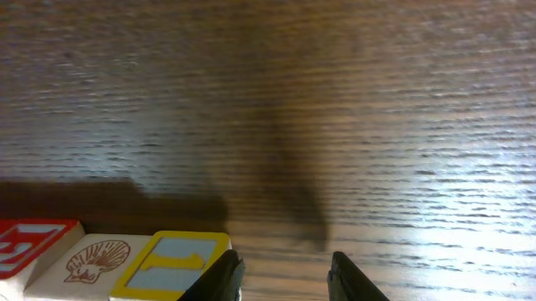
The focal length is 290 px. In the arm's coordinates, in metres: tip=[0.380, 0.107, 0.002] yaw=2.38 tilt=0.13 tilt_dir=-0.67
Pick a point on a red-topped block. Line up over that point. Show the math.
Red-topped block: pixel (37, 239)
Where the gripper would land: (286, 244)
Gap right in the picture ≈ -0.089 m
Gap up in the picture ≈ 0.001 m
Picture right, in the arm's axes = (cos(yaw), sin(yaw)) = (cos(2.38), sin(2.38)) = (-0.724, 0.690)
Picture up, in the arm's axes = (-sin(yaw), cos(yaw)) = (-0.690, -0.724)
Move = gap right * picture right + gap up * picture up = -0.089 * (-0.724, 0.690) + 0.001 * (-0.690, -0.724) = (0.064, -0.062) m
Goal = tip + move = (0.380, 0.107) + (0.064, -0.062) = (0.444, 0.045) m
Distance to move = sqrt(0.064^2 + (-0.062)^2) = 0.089 m
Lined up before moving (within 0.02 m)? 0.089 >= 0.02, so no
